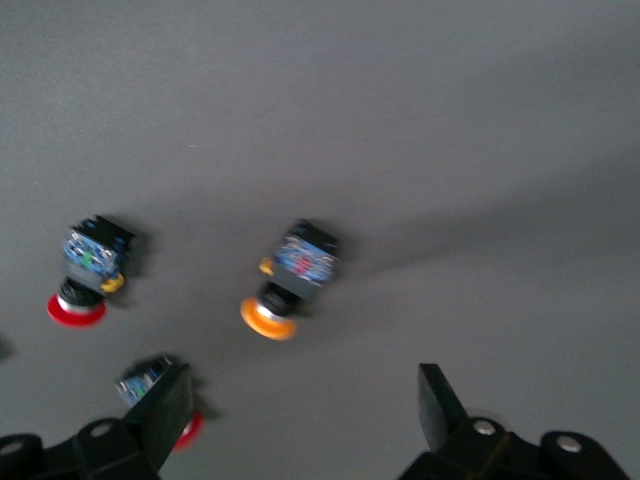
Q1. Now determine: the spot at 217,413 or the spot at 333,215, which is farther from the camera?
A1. the spot at 217,413

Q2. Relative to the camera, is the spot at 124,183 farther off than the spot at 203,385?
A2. no

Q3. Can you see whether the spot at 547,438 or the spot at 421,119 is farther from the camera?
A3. The spot at 421,119 is further away.

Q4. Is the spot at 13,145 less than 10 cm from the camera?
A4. no

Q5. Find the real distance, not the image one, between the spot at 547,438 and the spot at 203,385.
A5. Somewhere around 30.5 cm.

